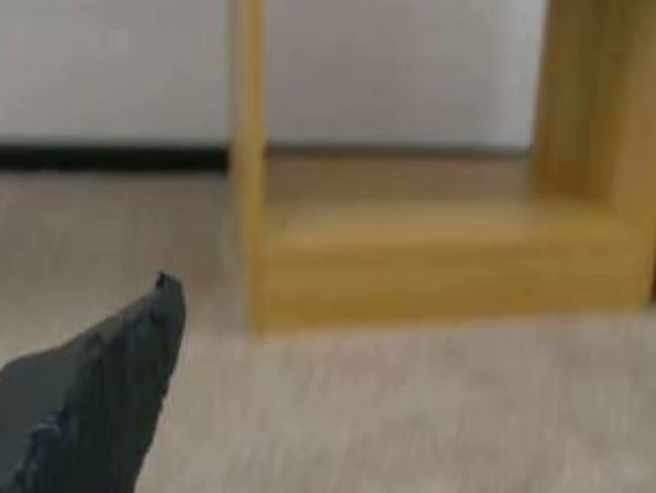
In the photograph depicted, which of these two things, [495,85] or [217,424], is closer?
[217,424]

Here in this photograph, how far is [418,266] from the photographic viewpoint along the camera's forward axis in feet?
2.860

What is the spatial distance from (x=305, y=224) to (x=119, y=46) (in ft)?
2.229

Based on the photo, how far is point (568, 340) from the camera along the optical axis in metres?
0.840

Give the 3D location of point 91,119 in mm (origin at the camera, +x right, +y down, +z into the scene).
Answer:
(-459, -184, 1414)

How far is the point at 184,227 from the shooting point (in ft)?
3.884

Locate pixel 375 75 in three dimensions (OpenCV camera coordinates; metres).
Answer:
(0.105, -0.274, 1.493)

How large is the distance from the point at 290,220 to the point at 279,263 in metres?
0.082

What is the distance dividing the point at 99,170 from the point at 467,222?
822 millimetres

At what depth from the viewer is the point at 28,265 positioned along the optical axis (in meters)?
1.034

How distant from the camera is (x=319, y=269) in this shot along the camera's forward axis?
0.848 metres

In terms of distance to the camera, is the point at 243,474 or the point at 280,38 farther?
the point at 280,38

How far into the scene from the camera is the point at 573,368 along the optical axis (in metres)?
0.783

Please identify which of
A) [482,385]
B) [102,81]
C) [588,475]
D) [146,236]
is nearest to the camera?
[588,475]

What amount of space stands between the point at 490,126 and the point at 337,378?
36.34 inches

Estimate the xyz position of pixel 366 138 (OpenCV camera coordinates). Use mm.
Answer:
(88, -176, 1520)

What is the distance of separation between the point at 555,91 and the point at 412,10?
422 millimetres

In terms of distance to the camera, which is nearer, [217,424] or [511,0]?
[217,424]

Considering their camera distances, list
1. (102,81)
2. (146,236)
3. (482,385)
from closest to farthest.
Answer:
(482,385), (146,236), (102,81)

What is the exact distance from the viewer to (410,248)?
864 millimetres

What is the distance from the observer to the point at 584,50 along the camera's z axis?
42.05 inches

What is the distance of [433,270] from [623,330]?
0.857 ft

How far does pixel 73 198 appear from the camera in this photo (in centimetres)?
130.4
